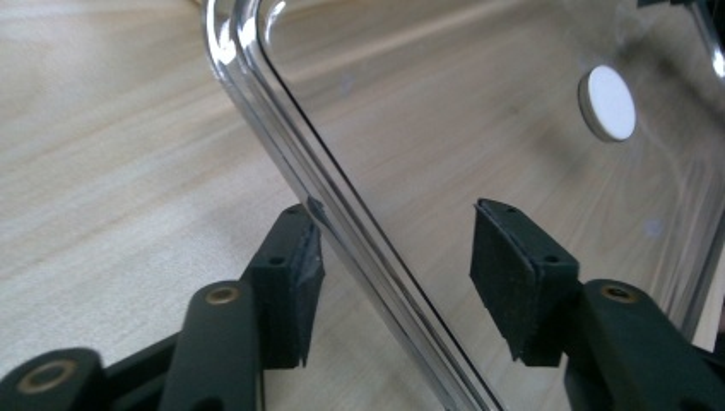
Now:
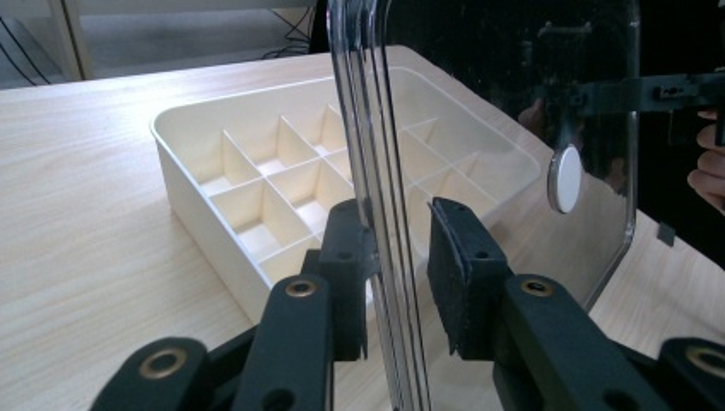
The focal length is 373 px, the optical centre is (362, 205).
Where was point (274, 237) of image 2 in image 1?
out of view
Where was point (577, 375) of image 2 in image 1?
on the gripper
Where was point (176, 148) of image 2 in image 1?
out of view
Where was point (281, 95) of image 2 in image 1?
out of view
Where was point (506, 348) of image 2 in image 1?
on the gripper
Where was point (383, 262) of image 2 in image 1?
moved
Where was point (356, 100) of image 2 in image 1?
moved
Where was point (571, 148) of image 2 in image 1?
moved
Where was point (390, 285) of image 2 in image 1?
moved
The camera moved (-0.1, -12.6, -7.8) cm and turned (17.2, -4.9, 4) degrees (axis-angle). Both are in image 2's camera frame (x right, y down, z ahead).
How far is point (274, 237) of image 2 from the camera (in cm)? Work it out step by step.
Match in image 1: out of view, so can't triangulate
Depth ≈ 30.0 cm
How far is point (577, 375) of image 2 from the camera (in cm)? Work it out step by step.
Match in image 1: it moves with the camera, so can't triangulate
Depth ≈ 5.0 cm
